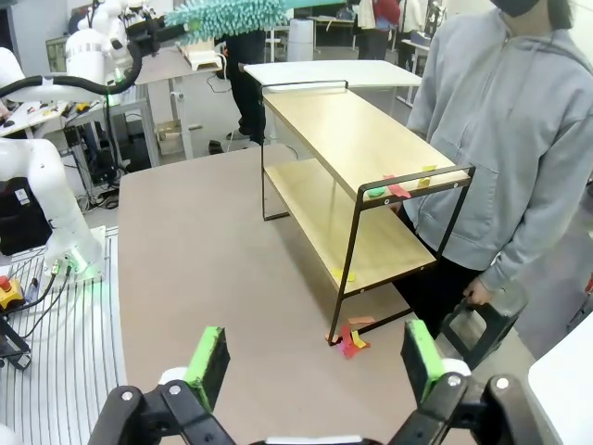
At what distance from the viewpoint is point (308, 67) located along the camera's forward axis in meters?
2.101

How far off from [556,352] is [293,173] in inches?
30.28

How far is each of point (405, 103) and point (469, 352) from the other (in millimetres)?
3268

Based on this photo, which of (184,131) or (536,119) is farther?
(184,131)

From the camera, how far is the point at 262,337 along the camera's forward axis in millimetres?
627

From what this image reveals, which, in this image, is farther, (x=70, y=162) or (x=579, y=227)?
(x=579, y=227)

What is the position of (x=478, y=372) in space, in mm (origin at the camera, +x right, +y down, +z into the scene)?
(884, 686, 1343)

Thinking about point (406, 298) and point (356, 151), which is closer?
point (356, 151)

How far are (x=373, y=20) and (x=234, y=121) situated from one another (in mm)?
2411

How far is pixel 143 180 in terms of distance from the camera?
1.014 m

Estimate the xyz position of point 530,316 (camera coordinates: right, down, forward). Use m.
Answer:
(1.379, 0.508, 1.573)

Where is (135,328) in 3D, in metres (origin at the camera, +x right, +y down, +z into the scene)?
(-0.332, 0.205, 0.621)

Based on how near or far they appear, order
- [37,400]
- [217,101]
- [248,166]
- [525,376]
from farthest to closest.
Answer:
[217,101]
[525,376]
[248,166]
[37,400]

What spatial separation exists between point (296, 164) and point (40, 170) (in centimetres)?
63.3

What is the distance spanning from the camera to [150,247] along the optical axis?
2.608 ft

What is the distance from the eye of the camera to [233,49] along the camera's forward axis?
7.143 ft

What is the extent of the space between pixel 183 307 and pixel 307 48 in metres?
2.653

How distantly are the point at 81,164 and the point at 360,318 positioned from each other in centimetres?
229.9

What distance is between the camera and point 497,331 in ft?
3.792

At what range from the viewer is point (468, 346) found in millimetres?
1378

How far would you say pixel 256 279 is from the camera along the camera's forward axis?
73.5 centimetres

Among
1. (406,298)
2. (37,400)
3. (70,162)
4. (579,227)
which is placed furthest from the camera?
(579,227)

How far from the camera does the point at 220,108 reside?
11.720ft
